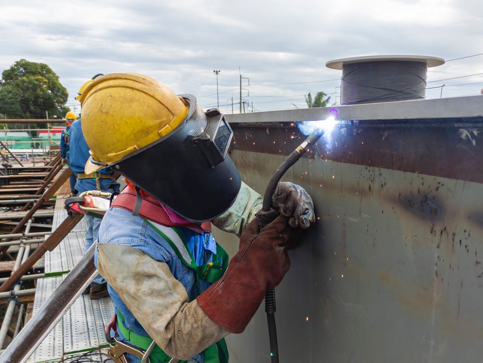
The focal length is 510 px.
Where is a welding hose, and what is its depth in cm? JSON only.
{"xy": [266, 208], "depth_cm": 121.1}
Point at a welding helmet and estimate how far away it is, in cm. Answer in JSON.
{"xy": [161, 144], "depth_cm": 115.7}
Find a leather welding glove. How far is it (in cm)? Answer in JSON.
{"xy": [249, 274], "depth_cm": 115.0}
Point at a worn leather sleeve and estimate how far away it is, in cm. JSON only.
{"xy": [158, 301], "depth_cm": 115.7}
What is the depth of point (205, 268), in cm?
136.4
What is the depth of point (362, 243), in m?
1.083
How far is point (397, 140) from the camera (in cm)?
96.9
